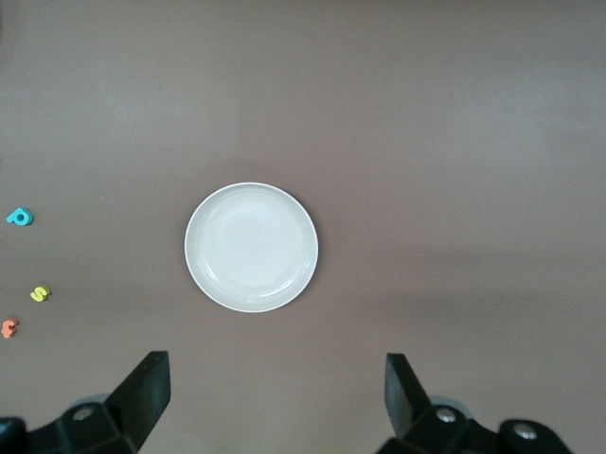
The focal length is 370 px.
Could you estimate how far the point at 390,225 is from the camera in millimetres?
558

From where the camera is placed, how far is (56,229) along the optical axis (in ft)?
1.854

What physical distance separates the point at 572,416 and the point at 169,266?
69.8 centimetres

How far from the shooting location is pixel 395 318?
0.581 m

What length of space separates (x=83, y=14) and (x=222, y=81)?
21.6 centimetres

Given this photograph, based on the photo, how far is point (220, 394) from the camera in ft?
1.992

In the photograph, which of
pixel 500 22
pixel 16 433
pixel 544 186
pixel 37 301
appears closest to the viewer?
pixel 16 433

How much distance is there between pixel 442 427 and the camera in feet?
0.325

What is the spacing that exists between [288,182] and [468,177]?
0.269 m

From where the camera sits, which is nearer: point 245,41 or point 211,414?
point 245,41

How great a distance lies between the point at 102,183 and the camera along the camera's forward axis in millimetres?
553

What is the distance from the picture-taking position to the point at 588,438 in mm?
603

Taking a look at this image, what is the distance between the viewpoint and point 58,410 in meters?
0.615

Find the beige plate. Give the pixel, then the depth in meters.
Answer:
(251,247), 0.561 meters

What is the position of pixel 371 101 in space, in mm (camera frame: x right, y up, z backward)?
(96, 184, -530)

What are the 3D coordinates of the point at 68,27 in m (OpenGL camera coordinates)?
(-0.338, 0.287, -0.518)

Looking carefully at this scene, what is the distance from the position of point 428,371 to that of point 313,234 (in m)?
0.298
